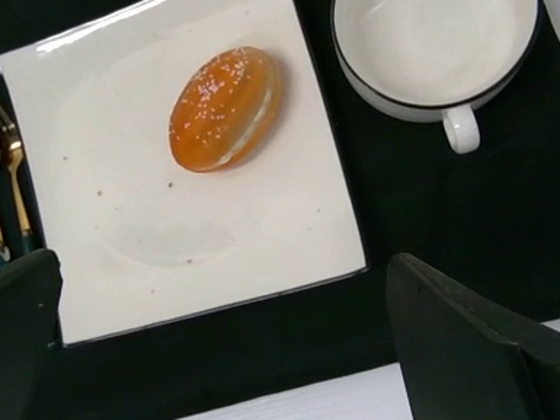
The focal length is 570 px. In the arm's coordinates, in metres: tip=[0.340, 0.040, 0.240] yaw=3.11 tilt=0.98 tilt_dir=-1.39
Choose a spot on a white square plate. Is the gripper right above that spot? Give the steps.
White square plate: pixel (160, 243)
Going straight down, the gripper lands at: (335, 250)
Gap right in the picture ≈ -0.116 m
Gap up in the picture ≈ 0.003 m
Picture right, in the arm's axes = (cos(yaw), sin(yaw)) = (cos(3.11), sin(3.11)) = (-1.000, 0.032)
Picture up, in the arm's axes = (-sin(yaw), cos(yaw)) = (-0.032, -1.000)
Move = gap right × picture right + gap up × picture up = -0.116 × (-1.000, 0.032) + 0.003 × (-0.032, -1.000) = (0.116, -0.007) m
Target = tip + move = (0.340, 0.040) + (0.116, -0.007) = (0.456, 0.033) m
Distance to move = √(0.116² + (-0.007)²) = 0.116 m
Lined up (within 0.02 m)? 0.116 ≥ 0.02, so no
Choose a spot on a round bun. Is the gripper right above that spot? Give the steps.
Round bun: pixel (224, 112)
Going straight down, the gripper lands at: (335, 250)
Gap right in the picture ≈ -0.058 m
Gap up in the picture ≈ 0.079 m
Picture right, in the arm's axes = (cos(yaw), sin(yaw)) = (cos(3.11), sin(3.11)) = (-1.000, 0.032)
Picture up, in the arm's axes = (-sin(yaw), cos(yaw)) = (-0.032, -1.000)
Move = gap right × picture right + gap up × picture up = -0.058 × (-1.000, 0.032) + 0.079 × (-0.032, -1.000) = (0.055, -0.081) m
Target = tip + move = (0.340, 0.040) + (0.055, -0.081) = (0.395, -0.041) m
Distance to move = √(0.055² + (-0.081)²) = 0.098 m
Lined up (within 0.02 m)? 0.098 ≥ 0.02, so no
